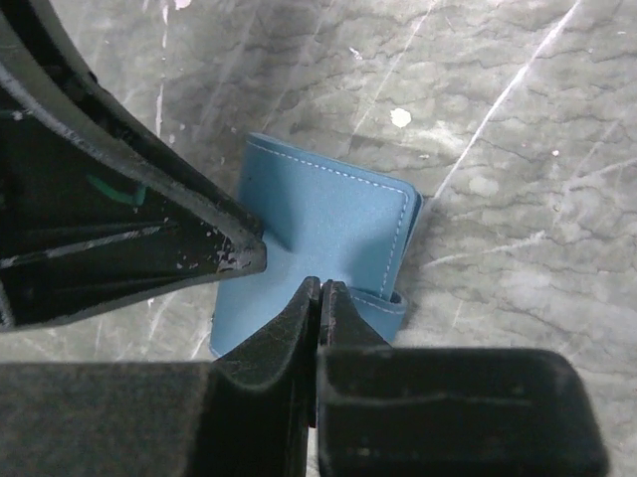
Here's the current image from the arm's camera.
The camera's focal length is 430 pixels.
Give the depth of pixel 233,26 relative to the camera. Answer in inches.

7.2

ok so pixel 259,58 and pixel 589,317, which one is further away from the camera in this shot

pixel 259,58

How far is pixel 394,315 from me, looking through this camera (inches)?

6.3

